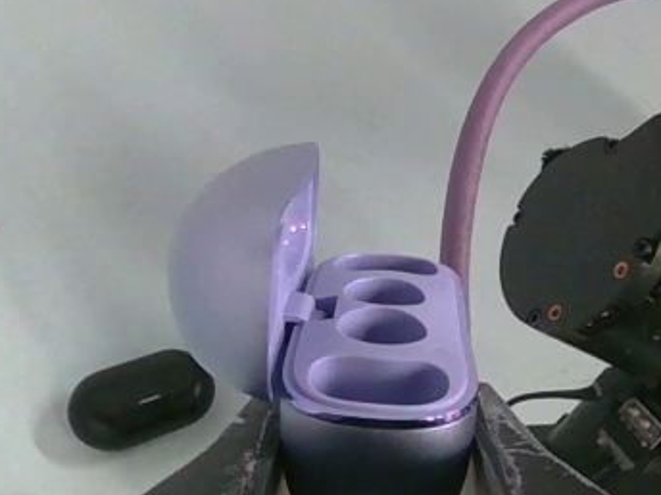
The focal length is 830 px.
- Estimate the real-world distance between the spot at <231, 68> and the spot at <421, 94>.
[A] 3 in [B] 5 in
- B
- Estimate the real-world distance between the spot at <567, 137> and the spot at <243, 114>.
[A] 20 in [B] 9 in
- B
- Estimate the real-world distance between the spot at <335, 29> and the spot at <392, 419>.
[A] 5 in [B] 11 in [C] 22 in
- C
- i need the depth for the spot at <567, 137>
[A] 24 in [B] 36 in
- A
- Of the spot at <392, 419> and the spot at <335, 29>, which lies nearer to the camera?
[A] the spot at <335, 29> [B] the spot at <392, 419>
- B
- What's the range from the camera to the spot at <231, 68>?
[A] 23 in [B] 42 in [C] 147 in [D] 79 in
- A
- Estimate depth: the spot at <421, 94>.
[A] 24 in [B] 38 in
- A
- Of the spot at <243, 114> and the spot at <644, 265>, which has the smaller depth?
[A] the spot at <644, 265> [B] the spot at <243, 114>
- A
